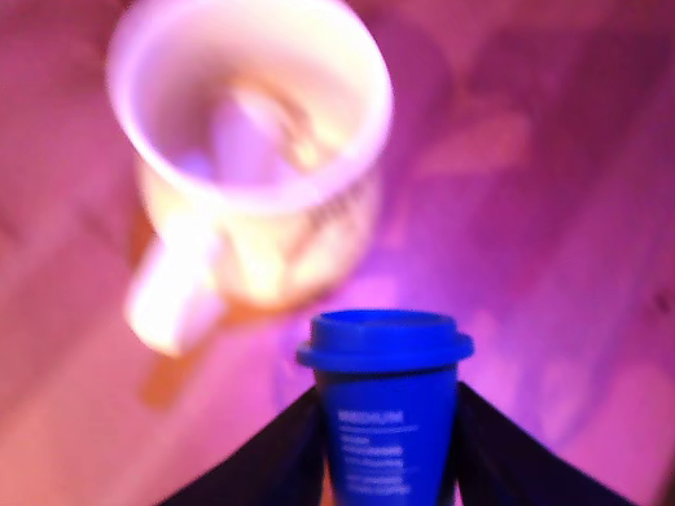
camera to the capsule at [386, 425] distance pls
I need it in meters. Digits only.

0.099

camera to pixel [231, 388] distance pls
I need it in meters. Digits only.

0.238

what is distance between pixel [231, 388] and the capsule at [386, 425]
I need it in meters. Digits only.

0.150

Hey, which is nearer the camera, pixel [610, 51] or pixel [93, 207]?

pixel [93, 207]

